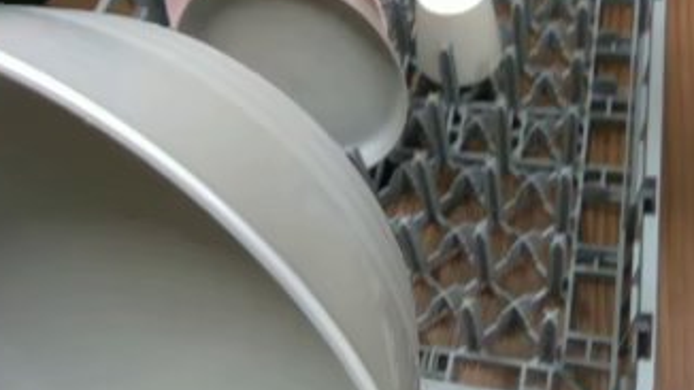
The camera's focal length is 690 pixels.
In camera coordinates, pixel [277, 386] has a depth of 126 mm.
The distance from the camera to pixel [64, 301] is 131 mm.
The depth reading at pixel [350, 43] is 502 mm.
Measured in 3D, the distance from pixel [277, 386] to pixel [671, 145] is 520 mm.
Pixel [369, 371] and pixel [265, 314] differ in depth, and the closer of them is pixel [369, 371].
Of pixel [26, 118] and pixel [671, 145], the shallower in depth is pixel [26, 118].
